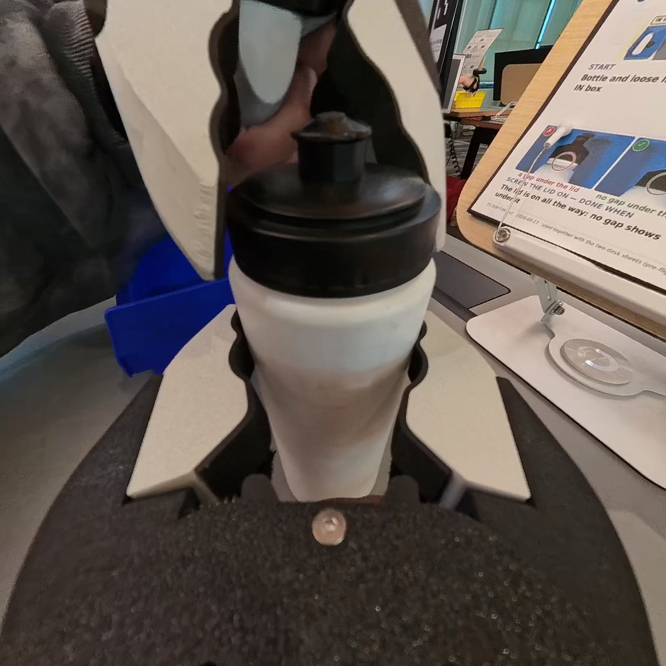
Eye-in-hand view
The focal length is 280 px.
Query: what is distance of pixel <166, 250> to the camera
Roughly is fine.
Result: 37 centimeters
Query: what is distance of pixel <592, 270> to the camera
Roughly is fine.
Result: 19 centimeters
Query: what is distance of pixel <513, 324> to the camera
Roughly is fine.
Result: 35 centimeters
